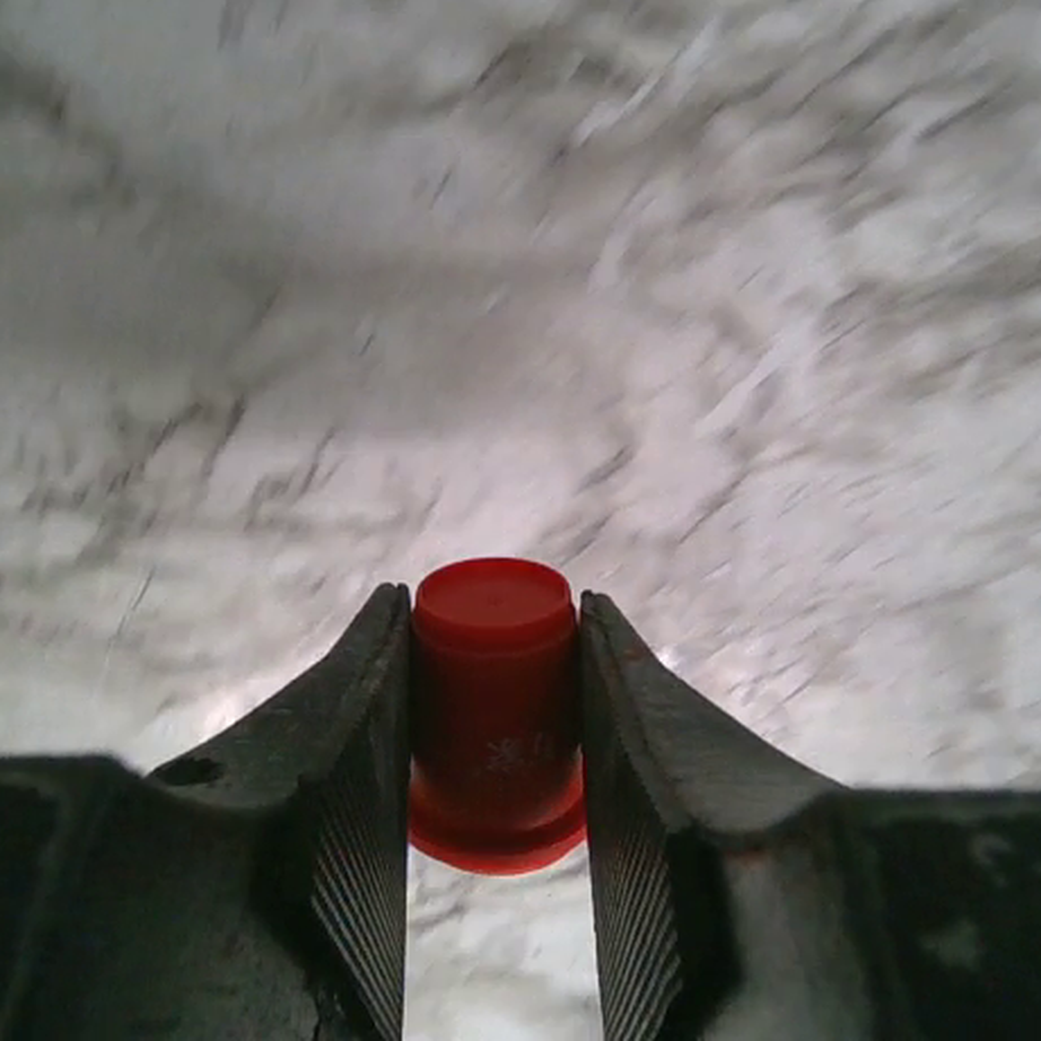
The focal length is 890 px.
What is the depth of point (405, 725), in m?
0.094
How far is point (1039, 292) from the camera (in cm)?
25.5
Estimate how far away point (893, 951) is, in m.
0.035
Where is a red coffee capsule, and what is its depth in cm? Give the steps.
Pixel: (495, 712)
Edges: (497, 558), (497, 872)
Span in pixels = 872 - 558 = 314 px
Actual span ≈ 4.8 cm
Depth = focal length × actual span / span in pixels = 890 × 4.8 / 314 = 13.6 cm
